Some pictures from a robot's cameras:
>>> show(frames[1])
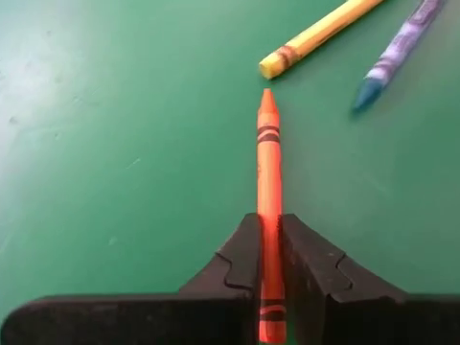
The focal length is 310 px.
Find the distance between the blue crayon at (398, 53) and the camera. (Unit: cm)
11.7
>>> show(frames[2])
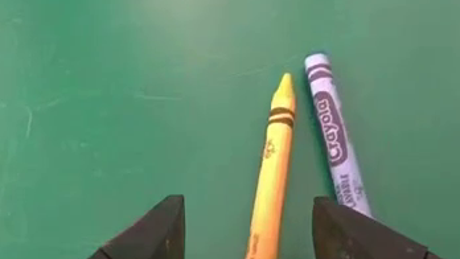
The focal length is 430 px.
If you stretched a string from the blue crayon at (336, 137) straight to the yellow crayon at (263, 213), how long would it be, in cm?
3.6
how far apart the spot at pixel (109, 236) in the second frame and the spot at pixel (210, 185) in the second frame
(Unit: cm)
3.4
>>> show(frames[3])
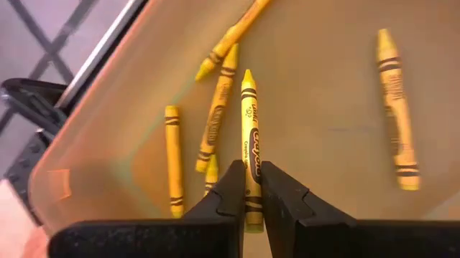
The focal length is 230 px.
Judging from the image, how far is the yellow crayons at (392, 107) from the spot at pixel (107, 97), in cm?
16.6
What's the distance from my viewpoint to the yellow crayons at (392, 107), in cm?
13.3
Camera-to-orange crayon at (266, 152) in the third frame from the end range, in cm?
11.0
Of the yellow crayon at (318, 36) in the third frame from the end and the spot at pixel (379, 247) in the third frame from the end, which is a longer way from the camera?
yellow crayon at (318, 36) in the third frame from the end
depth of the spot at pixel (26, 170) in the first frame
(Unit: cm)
12.5
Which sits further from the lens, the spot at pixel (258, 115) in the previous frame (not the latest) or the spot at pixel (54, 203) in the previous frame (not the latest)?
spot at pixel (258, 115) in the previous frame (not the latest)
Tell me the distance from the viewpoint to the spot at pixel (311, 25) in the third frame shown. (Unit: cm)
14.6
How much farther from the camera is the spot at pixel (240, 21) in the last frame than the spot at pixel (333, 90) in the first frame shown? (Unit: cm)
3.4
